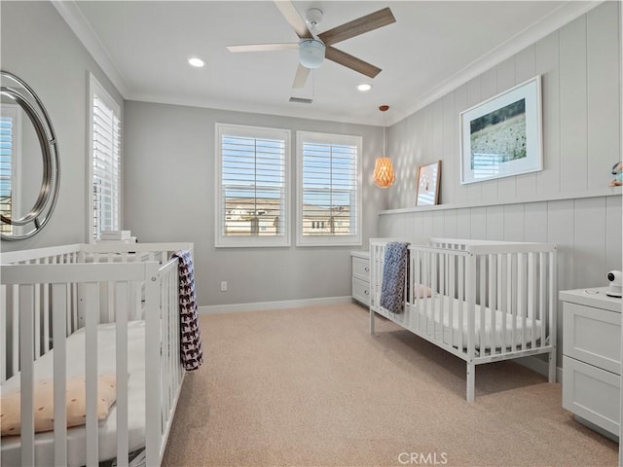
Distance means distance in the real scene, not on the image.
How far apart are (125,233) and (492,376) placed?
3.03m

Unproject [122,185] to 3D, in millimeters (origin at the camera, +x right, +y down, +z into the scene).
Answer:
(-2002, -510, 3352)

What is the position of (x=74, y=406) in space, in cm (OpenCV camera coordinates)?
(-79, 57, 105)

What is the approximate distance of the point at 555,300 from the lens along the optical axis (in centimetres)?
212

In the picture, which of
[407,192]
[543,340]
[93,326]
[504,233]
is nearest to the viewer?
[93,326]

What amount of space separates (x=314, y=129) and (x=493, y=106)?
2.05 metres

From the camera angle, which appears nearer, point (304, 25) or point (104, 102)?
point (304, 25)

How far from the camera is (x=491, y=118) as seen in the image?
8.71 feet

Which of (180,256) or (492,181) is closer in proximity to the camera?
(180,256)

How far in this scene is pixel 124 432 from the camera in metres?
1.02

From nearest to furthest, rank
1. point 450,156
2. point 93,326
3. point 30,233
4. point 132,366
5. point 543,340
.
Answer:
point 93,326 < point 132,366 < point 30,233 < point 543,340 < point 450,156

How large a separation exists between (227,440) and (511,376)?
6.22ft

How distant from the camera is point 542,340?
2.06m

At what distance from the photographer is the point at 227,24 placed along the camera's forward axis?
2268 millimetres

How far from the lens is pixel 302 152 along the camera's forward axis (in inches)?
157

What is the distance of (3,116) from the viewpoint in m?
1.52

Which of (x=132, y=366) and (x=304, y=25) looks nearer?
(x=132, y=366)

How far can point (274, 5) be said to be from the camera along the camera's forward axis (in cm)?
206

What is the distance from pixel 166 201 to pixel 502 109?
337cm

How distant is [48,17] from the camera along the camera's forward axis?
189cm

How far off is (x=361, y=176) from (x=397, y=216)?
28.8 inches

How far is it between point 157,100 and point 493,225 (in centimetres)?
360

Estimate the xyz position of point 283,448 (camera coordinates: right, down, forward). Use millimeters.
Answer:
(-128, 993, 1467)
